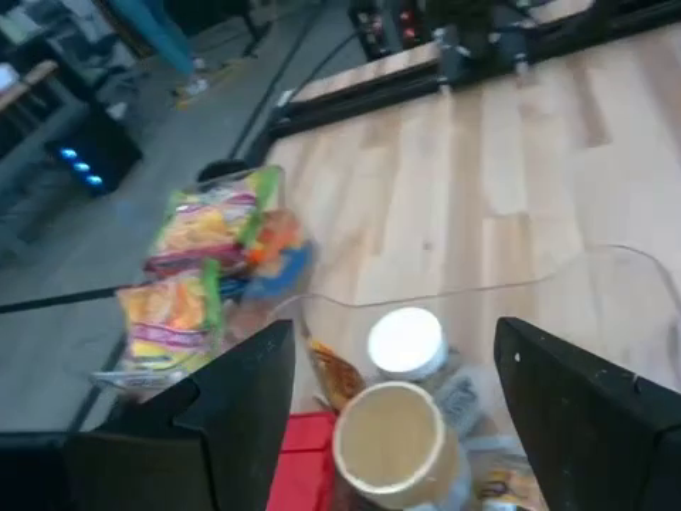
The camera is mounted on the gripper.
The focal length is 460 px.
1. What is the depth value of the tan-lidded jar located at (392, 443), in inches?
~9.0 in
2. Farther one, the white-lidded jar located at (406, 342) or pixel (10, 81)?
Pixel (10, 81)
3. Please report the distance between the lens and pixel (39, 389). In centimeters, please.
~224.1 cm
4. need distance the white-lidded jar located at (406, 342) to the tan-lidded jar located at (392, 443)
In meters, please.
~0.061 m
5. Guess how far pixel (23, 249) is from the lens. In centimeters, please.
~343.2 cm
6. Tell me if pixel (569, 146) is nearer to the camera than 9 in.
No
